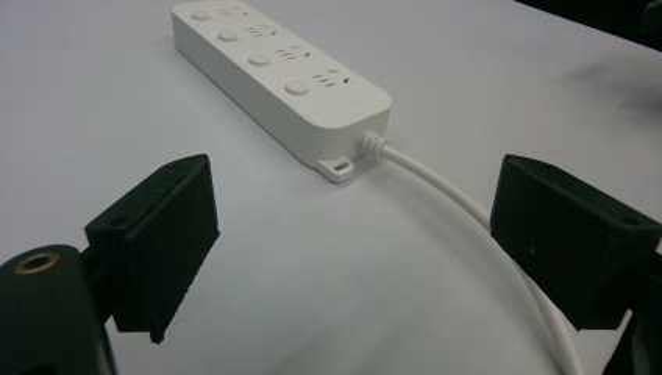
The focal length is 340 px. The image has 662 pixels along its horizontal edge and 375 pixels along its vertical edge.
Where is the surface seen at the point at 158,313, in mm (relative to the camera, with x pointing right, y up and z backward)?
(-36, -26, -70)

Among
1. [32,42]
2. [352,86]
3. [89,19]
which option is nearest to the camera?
[352,86]

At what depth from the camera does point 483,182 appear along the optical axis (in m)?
0.223

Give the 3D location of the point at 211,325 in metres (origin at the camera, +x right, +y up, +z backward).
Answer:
(-0.048, -0.055, -0.136)

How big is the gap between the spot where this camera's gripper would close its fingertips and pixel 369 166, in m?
0.113

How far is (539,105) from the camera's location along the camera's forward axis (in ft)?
1.029

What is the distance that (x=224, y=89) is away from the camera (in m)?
0.253

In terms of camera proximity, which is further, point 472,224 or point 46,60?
point 46,60

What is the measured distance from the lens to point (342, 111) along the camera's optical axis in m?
0.203

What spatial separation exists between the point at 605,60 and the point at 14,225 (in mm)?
589

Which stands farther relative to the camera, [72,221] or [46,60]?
[46,60]

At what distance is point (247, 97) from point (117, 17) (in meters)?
0.205

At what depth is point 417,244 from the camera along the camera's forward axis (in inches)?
7.04

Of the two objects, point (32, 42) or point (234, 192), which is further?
point (32, 42)

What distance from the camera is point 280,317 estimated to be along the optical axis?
0.465ft

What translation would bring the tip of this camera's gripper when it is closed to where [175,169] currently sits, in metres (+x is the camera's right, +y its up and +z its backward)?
(-0.045, 0.000, 0.021)

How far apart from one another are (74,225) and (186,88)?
13.4 cm

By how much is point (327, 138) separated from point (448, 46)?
0.275 meters

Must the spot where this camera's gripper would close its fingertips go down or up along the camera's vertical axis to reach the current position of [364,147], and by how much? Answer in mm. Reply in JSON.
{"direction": "up", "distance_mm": 20}

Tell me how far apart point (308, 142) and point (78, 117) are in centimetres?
15.0

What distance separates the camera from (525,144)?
262 millimetres

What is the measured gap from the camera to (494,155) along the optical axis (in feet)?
0.809

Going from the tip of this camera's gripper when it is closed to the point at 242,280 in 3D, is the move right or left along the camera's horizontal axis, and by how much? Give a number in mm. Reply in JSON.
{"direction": "left", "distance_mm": 44}

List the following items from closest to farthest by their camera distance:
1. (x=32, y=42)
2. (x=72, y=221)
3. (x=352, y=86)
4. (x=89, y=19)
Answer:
1. (x=72, y=221)
2. (x=352, y=86)
3. (x=32, y=42)
4. (x=89, y=19)

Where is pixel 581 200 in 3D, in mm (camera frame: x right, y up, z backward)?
(54, -3, -73)

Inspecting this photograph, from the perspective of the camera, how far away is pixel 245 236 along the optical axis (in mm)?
168
